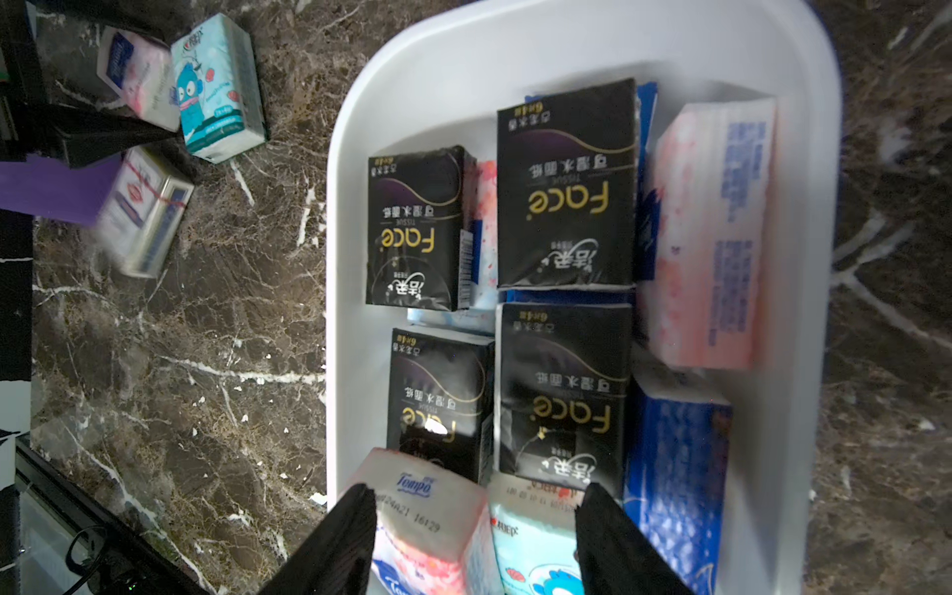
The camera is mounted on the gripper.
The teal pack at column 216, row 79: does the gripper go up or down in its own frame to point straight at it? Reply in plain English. To aim directly at the teal pack at column 216, row 79, the end effector must shift, in its own frame, up.
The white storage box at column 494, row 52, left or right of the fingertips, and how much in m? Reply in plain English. For the white storage box: 0.007 metres to the right.
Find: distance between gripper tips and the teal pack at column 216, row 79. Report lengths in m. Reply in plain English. Roughly 0.285 metres.
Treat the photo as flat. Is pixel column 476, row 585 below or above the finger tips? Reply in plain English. Pixel column 476, row 585 appears below the finger tips in the photo.
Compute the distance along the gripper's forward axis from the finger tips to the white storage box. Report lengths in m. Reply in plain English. Roughly 0.090 metres.
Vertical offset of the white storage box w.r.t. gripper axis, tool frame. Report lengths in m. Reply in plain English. Estimate: 0.111 metres up.
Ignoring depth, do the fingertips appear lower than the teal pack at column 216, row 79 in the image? Yes.
